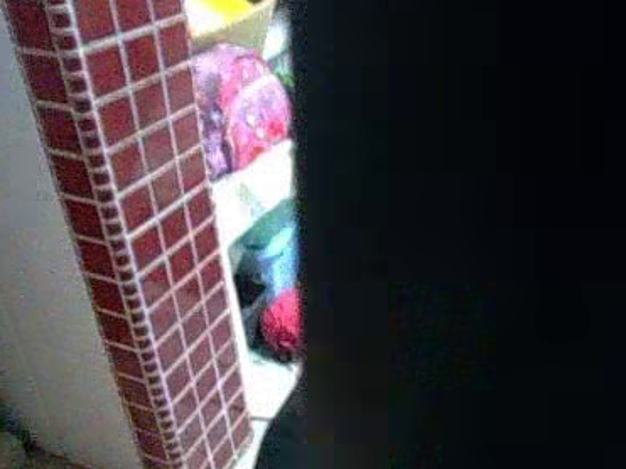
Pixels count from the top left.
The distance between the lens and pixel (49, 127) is 65.9 cm.
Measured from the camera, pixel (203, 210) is 81.2 cm away.
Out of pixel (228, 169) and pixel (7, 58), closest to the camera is pixel (7, 58).
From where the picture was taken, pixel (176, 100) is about 73.4 cm away.
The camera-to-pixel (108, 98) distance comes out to 65.0 cm.
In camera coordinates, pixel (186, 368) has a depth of 83.7 cm.
